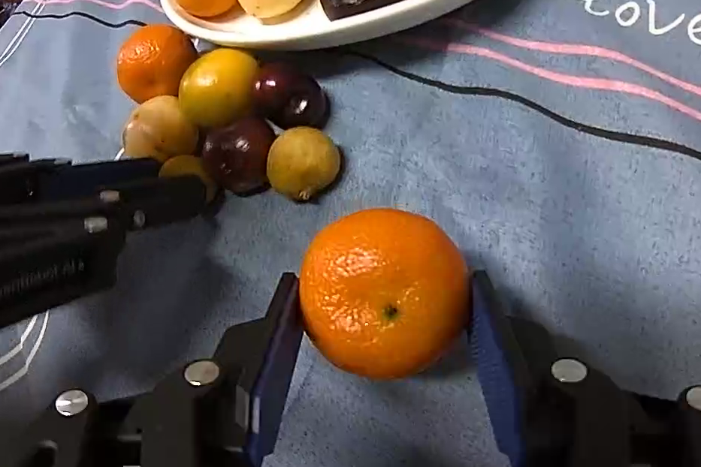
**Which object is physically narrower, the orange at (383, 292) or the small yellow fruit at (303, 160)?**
The small yellow fruit.

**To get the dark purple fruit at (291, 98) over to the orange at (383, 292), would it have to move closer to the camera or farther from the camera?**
Closer.

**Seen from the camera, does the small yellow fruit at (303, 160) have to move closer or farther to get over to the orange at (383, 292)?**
Closer.

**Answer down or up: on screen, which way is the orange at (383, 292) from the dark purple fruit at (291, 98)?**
Down.

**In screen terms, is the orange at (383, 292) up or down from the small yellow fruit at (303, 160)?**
Down.

